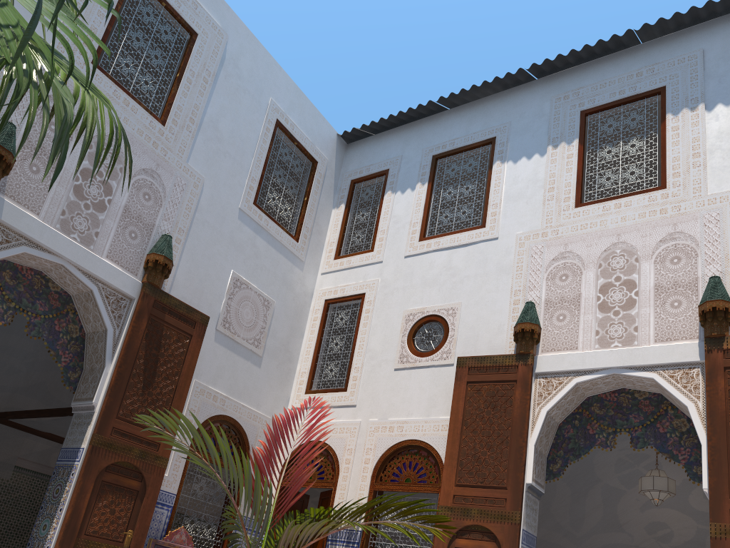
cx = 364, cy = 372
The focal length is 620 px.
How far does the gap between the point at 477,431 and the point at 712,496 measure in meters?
1.51

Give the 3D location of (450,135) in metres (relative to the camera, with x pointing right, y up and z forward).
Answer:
(0.81, 2.24, 5.92)

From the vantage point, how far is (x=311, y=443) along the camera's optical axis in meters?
4.30

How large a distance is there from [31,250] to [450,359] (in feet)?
9.83

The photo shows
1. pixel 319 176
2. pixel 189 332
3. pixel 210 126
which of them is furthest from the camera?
pixel 319 176

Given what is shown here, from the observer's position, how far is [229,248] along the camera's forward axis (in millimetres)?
5223

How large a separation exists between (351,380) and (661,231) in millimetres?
2636

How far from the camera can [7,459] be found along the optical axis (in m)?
6.11

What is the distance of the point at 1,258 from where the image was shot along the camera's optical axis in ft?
12.4

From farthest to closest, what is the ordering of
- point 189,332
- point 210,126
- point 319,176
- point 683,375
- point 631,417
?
point 319,176 → point 210,126 → point 189,332 → point 631,417 → point 683,375

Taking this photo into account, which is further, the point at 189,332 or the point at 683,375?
the point at 189,332

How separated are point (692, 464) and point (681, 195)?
1.87 meters

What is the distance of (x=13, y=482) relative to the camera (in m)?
6.33

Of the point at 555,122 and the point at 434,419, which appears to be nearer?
the point at 434,419

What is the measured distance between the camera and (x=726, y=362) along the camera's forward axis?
146 inches

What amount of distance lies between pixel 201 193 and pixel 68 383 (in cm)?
183

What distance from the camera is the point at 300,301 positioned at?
19.5ft

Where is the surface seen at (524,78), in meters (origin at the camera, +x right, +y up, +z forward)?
(1.45, 2.67, 5.69)

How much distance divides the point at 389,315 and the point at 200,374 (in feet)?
5.54

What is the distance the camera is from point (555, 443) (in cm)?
446

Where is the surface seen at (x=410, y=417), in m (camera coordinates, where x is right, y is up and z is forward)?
(0.36, -0.35, 4.90)

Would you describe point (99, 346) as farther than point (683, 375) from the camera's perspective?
Yes

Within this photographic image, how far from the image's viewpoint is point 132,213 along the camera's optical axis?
446 centimetres
